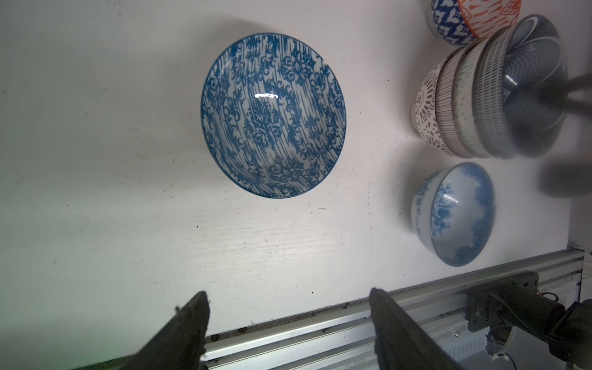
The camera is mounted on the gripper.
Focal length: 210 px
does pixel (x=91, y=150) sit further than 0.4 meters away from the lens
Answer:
no
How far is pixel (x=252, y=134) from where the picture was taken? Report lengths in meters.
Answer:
0.201 meters
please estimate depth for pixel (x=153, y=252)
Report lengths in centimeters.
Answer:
19.0 centimeters
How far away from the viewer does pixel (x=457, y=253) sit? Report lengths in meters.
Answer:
0.267 meters
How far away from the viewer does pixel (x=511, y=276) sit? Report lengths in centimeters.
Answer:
39.1 centimeters
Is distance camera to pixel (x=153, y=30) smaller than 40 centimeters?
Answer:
yes
